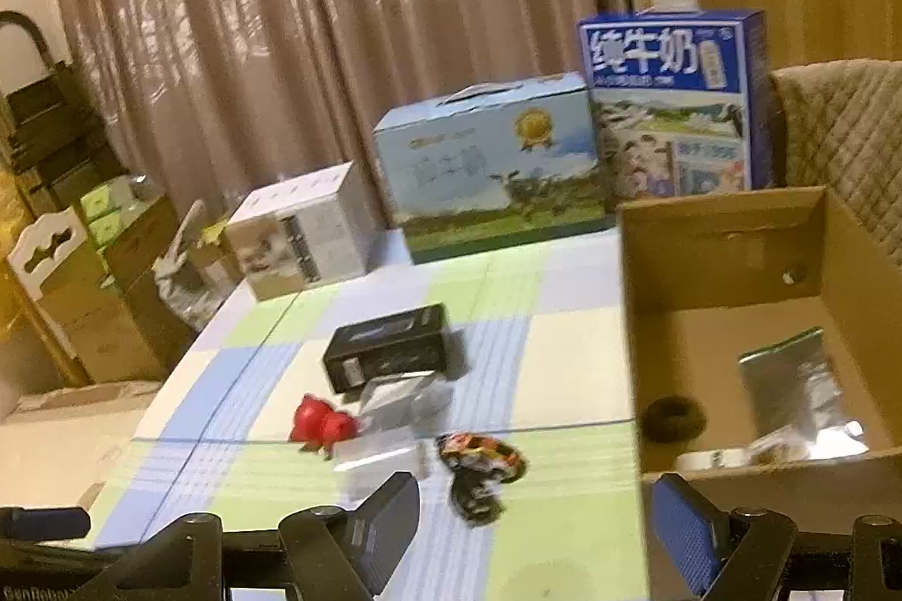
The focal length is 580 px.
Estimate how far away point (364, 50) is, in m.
1.463
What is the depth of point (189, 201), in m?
1.741
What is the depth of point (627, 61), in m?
0.660
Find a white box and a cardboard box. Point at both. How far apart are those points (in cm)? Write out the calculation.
White box: at (300, 233), depth: about 75.1 cm
Cardboard box: at (492, 164), depth: about 71.5 cm
Gap in the image plane: about 28.6 cm
Depth gap = 75.1 - 71.5 = 3.6 cm
Total distance = sqrt(gap in the image plane^2 + depth gap^2) = sqrt(28.6^2 + 3.6^2) = 28.8 cm
